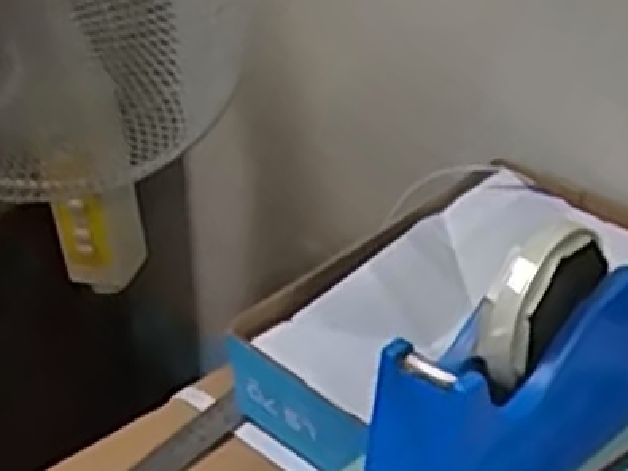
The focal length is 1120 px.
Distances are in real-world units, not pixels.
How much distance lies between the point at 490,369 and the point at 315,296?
0.290 metres

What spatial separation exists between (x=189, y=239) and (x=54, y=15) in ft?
1.734

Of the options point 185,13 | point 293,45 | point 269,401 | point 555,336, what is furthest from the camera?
point 293,45

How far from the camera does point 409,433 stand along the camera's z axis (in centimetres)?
49.1

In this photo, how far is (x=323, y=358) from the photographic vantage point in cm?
78.6

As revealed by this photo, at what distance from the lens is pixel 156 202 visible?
1.336m

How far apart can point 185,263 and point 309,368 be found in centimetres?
62.8

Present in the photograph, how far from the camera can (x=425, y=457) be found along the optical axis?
0.496 metres

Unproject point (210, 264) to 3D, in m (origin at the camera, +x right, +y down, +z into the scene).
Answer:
(-0.130, 0.037, 1.404)

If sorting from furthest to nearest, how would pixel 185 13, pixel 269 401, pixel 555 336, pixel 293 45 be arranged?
pixel 293 45 → pixel 185 13 → pixel 269 401 → pixel 555 336

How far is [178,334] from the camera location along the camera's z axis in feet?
4.695

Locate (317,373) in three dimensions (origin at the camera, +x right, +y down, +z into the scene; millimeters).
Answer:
(2, 96, 786)

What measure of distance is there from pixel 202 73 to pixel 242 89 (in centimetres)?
8.2

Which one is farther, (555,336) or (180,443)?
(180,443)

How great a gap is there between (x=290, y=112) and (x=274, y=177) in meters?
0.094

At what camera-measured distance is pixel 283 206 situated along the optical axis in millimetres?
1398

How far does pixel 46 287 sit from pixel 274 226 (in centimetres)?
73.2

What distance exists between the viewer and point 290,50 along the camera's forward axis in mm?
1285

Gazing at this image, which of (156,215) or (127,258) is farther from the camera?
(156,215)

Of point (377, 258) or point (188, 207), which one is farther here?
point (188, 207)

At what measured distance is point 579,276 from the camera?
0.512 m

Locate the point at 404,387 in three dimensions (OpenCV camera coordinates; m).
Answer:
(0.038, 0.065, 0.481)

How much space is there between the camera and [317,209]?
4.618 ft
